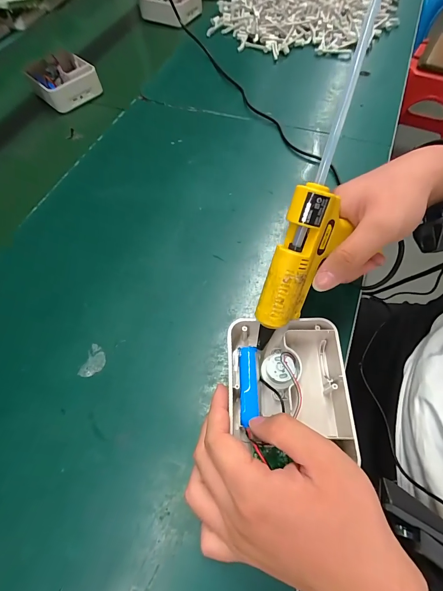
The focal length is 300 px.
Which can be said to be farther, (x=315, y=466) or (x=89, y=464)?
(x=89, y=464)

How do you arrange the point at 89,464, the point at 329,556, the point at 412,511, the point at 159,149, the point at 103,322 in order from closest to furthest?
1. the point at 329,556
2. the point at 412,511
3. the point at 89,464
4. the point at 103,322
5. the point at 159,149

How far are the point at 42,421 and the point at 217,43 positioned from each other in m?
0.735

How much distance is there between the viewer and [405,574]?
172 millimetres

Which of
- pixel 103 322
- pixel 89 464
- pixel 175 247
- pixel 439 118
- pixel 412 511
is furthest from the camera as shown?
pixel 439 118

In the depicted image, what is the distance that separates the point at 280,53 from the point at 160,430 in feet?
2.264

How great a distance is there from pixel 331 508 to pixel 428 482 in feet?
0.632

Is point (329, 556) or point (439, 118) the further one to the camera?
point (439, 118)

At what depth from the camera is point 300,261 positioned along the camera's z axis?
22.9 centimetres

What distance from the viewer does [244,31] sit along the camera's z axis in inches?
23.95

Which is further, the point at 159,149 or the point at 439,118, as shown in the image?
the point at 439,118

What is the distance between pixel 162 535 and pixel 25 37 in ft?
3.261

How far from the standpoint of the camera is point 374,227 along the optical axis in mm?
226

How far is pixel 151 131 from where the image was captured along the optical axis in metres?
0.485

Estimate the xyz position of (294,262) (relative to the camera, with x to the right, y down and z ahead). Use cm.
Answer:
(5.6, -2.5, 22.9)

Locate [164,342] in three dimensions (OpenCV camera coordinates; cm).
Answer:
(-6.1, 4.9, 31.4)

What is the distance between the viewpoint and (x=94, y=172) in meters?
0.450

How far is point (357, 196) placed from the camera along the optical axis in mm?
239

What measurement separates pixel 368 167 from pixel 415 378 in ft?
1.054

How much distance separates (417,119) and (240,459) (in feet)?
5.425

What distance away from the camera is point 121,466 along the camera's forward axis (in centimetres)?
26.0

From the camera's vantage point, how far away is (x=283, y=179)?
430 mm

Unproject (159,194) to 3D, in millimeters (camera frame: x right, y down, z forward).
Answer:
(-88, -143, 423)
